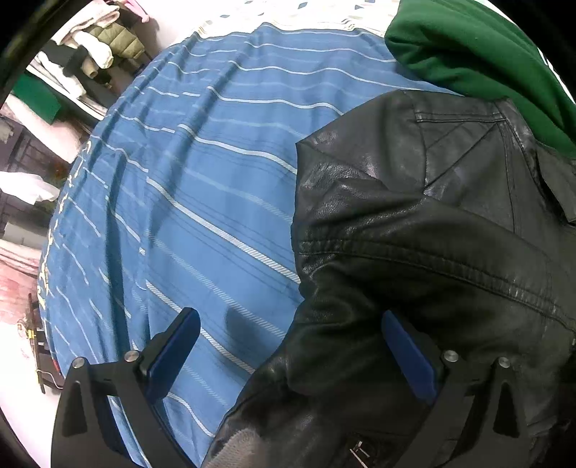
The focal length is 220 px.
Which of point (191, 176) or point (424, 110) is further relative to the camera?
point (191, 176)

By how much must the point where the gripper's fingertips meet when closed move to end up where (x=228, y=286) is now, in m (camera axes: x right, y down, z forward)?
(-0.039, -0.006, 0.006)

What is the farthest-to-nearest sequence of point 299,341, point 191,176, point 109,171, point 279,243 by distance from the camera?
point 109,171 > point 191,176 > point 279,243 > point 299,341

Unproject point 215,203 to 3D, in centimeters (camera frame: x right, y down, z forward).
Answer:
(-5.7, -3.0, 16.1)

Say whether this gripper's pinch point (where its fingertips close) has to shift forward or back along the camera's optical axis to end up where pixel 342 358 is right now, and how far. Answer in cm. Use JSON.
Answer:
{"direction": "back", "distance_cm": 3.3}

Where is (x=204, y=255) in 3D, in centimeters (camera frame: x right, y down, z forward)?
(-6.1, 0.9, 14.9)

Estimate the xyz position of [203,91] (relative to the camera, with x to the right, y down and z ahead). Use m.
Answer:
(-0.113, -0.197, 0.223)

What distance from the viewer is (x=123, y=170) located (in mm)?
225

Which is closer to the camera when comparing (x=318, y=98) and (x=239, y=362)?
(x=239, y=362)

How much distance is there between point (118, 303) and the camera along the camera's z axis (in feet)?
0.54

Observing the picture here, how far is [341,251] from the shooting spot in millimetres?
104

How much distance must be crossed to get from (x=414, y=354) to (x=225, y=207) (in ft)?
0.49

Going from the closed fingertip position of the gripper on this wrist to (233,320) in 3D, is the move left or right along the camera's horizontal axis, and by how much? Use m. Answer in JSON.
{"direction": "left", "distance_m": 0.035}

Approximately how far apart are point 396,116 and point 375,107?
0.057 ft

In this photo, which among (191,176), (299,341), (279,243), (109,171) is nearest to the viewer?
(299,341)

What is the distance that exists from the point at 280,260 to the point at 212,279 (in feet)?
0.16

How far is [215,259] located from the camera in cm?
14.6

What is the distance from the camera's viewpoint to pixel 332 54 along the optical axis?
18.5 cm

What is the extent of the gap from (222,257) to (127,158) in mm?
238

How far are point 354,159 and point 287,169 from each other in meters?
0.05

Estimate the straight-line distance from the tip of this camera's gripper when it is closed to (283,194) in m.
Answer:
0.07

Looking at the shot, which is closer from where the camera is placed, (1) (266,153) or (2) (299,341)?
(2) (299,341)

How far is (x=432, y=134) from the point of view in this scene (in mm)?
119

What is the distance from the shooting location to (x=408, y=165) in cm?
11.9

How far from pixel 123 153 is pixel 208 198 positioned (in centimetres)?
22.2

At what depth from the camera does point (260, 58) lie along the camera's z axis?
217mm

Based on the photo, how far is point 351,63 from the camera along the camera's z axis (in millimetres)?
174
